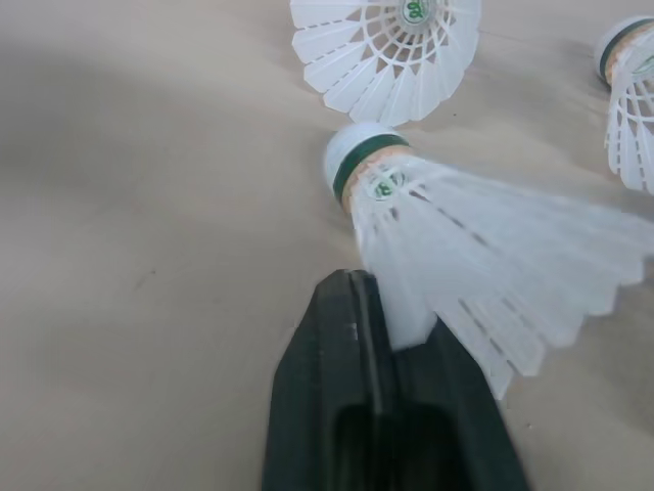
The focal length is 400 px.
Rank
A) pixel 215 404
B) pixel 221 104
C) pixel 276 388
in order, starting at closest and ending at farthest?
pixel 276 388, pixel 215 404, pixel 221 104

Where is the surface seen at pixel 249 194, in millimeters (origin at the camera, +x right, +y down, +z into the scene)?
(-24, -16, 120)

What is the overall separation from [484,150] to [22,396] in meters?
0.146

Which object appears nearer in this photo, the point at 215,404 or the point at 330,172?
the point at 215,404

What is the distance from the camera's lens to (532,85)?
0.162 metres

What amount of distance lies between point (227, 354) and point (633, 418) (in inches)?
3.62

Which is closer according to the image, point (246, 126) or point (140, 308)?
point (140, 308)

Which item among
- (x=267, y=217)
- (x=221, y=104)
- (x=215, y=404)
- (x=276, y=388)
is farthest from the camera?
(x=221, y=104)

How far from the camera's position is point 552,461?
0.267 ft

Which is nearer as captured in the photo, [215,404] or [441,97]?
[215,404]

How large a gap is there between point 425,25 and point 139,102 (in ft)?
0.361

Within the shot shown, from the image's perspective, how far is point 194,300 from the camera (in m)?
0.100

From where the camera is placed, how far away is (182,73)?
6.06 inches

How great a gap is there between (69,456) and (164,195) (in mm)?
69

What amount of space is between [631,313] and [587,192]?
4.8 centimetres

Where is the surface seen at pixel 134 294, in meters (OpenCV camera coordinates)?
(-0.049, 0.011, 0.100)

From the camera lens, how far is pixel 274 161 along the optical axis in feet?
0.422

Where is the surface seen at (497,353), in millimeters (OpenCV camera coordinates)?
(38, 23, 89)

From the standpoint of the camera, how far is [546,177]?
0.436 ft

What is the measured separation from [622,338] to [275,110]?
0.410 feet

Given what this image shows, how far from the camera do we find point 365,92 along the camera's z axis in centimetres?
14.9

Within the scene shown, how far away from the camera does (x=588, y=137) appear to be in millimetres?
146

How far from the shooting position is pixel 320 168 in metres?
0.128
